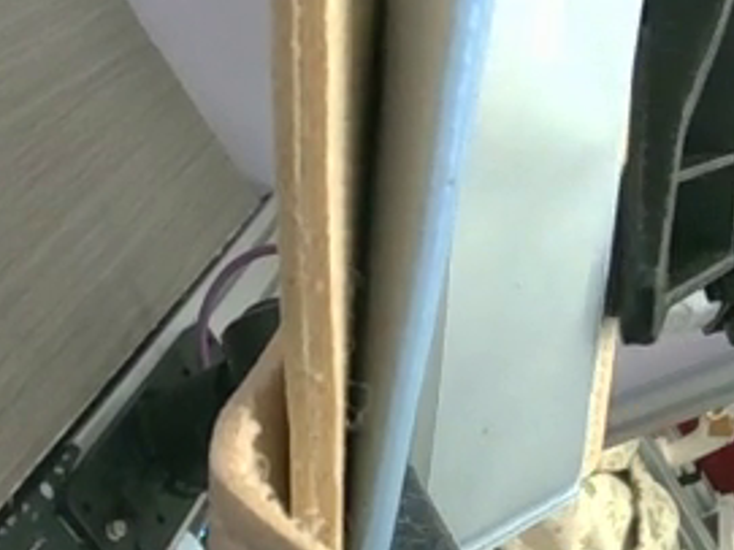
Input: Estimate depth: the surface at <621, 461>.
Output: approx. 105.7 centimeters
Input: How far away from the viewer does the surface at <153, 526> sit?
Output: approx. 64.7 centimeters
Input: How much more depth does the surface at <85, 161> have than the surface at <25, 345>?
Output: approx. 11.3 centimeters
